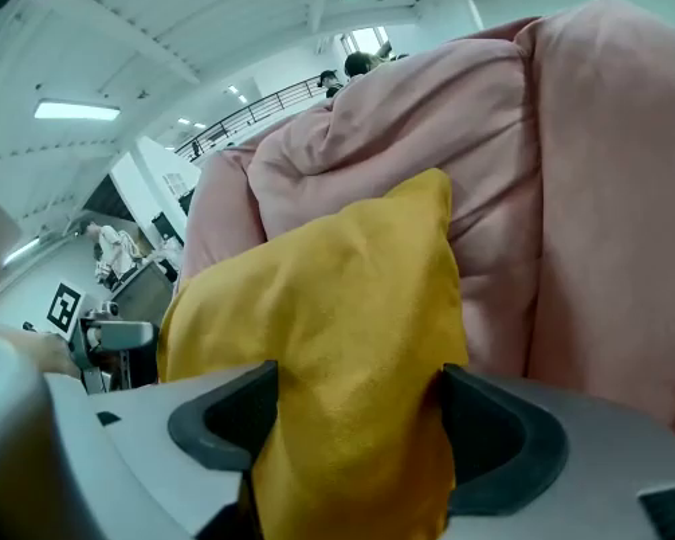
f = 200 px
From this vantage point, how far off is the surface at x=413, y=161? (Unit: centimetres) Round it.
14 centimeters.
What is the distance between the camera and the surface at x=281, y=210? (Unit: centimetres) Round it.
25 centimeters.
The surface at x=365, y=153: less than 7 centimeters from camera? Reply YES or NO.
NO.
distance from camera to the surface at x=207, y=195? (Unit: centimetres) Round it.
31 centimeters.
How distant is the surface at x=413, y=161 from the surface at x=281, y=210? (Unit: centimetres) Round it.
17 centimeters.
